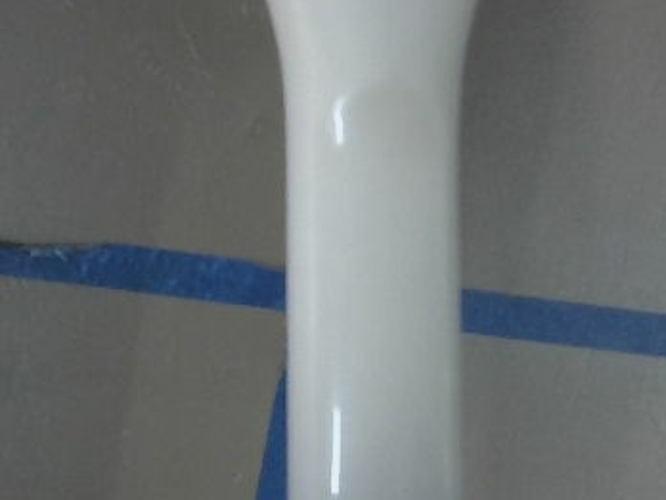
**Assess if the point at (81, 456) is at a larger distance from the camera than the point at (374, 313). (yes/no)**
yes

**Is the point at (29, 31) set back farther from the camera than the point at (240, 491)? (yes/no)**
no

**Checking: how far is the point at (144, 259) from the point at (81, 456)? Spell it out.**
five centimetres

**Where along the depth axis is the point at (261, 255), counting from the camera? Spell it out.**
eighteen centimetres

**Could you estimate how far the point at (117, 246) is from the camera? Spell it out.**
eighteen centimetres

